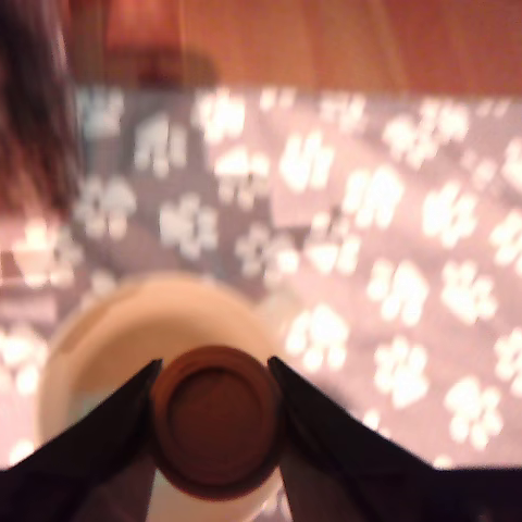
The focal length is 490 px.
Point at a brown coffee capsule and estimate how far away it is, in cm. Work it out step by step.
Location: (215, 397)
Edge pixels: (213, 346), (220, 498)
Apparent span = sqrt((220 - 213)^2 + (498 - 346)^2) = 152 px
Actual span: about 2.9 cm
Depth = focal length * actual span / apparent span = 490 * 2.9 / 152 = 9.3 cm
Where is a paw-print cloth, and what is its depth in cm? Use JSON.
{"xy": [387, 209], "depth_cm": 27.3}
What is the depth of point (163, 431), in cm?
9.7
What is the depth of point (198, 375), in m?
0.101
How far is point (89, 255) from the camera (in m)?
0.241
